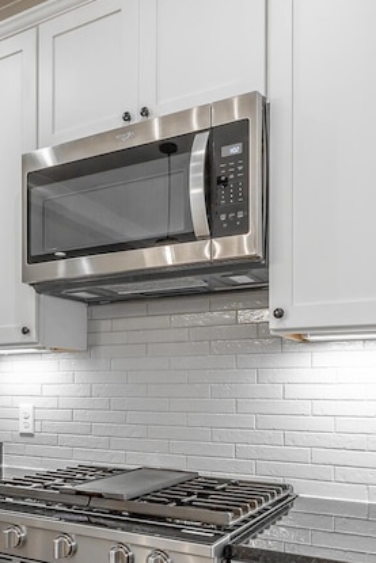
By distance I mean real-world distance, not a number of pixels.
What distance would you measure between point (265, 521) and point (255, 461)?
1.56 feet

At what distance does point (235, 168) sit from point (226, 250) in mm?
221

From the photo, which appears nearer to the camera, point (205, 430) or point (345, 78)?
point (345, 78)

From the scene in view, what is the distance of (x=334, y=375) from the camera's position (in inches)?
82.5

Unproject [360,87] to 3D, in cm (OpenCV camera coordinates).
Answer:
(42, -48, 185)

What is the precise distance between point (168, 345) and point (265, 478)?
56cm

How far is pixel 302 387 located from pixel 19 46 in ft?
4.94

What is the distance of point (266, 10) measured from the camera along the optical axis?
199 cm

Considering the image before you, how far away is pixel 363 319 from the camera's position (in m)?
1.76

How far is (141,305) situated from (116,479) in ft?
2.30

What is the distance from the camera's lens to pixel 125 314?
2.46 meters

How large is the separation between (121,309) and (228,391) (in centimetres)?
51

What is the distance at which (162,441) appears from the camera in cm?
233

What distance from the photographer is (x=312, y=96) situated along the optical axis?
1897 mm

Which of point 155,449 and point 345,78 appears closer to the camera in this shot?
point 345,78

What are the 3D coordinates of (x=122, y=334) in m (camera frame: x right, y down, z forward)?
(-0.24, 0.20, 2.46)

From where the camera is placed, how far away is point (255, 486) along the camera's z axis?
203 cm

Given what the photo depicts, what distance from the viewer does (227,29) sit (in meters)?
2.03

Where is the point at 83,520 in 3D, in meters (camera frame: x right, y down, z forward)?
(-0.26, 0.61, 1.63)

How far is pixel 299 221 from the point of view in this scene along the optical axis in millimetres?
1874
